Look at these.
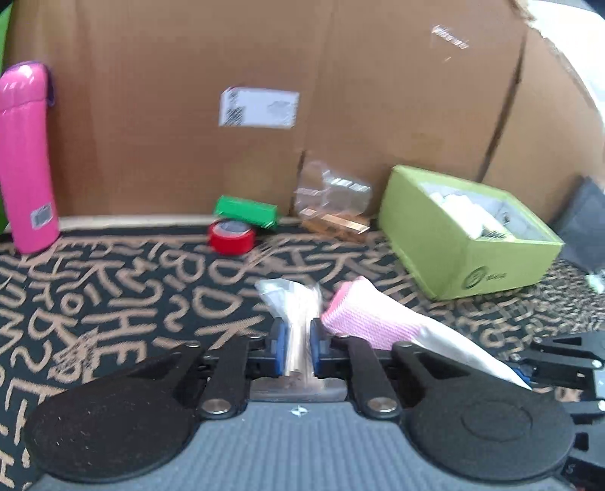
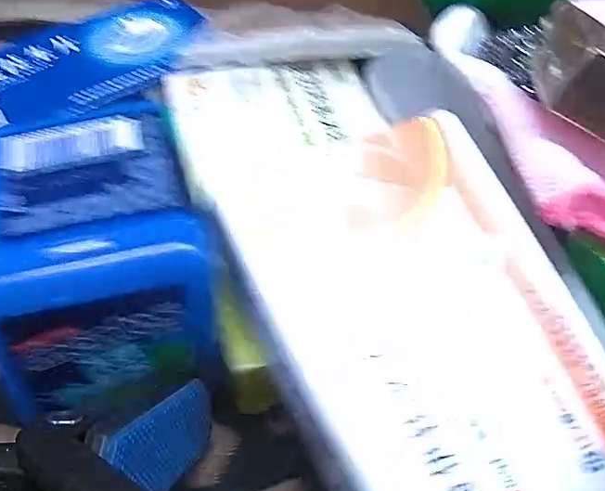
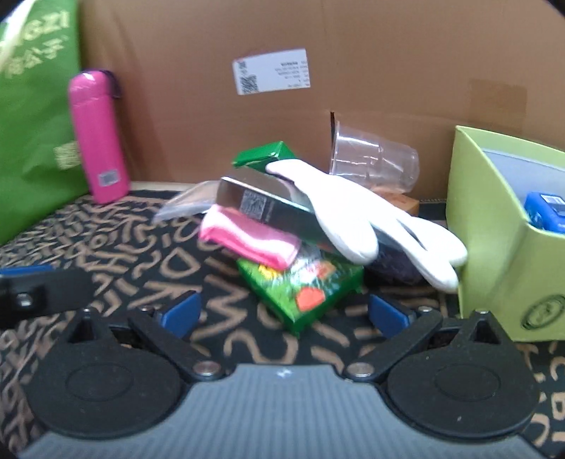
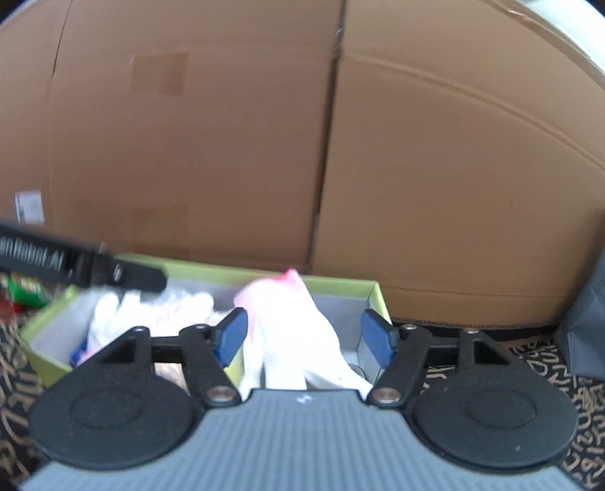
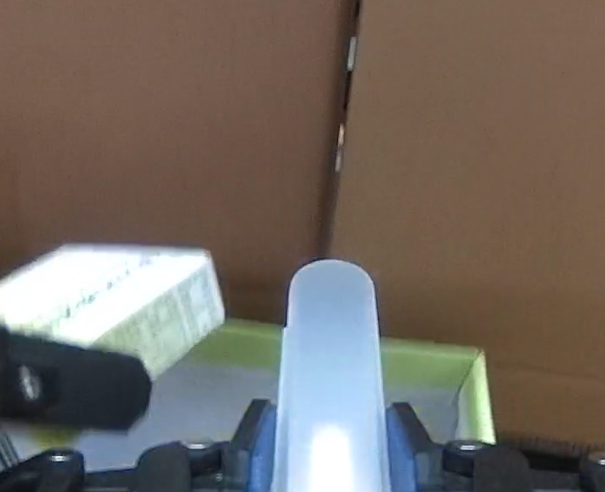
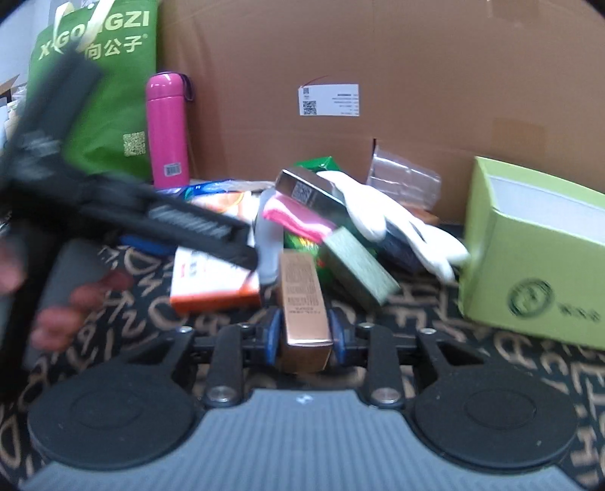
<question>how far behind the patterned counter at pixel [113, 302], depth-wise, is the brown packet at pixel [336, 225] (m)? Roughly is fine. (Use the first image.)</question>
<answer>0.14</answer>
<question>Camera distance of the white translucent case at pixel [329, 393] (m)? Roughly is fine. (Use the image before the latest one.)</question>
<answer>0.14</answer>
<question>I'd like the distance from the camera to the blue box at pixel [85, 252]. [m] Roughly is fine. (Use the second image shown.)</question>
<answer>0.13</answer>
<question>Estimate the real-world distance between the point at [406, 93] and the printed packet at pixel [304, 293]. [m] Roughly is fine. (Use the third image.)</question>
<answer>0.20</answer>
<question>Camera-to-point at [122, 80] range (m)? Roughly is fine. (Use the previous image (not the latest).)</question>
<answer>0.22</answer>
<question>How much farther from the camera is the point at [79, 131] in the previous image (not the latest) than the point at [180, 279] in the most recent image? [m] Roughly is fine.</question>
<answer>0.03</answer>
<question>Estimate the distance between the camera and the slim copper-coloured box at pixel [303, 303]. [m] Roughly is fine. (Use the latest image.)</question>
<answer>0.13</answer>
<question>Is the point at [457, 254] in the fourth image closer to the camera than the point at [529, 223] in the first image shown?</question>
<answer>yes</answer>
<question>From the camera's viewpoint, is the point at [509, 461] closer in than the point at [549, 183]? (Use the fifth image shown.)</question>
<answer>yes</answer>
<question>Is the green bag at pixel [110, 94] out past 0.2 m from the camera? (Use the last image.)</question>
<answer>yes</answer>
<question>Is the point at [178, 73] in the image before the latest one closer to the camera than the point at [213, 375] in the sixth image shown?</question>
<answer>no</answer>
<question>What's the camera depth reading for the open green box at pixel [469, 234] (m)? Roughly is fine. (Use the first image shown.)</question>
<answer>0.23</answer>
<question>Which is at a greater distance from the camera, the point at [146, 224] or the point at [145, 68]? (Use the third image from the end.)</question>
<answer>point at [146, 224]</answer>
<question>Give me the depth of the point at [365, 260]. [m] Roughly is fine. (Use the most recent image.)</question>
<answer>0.20</answer>
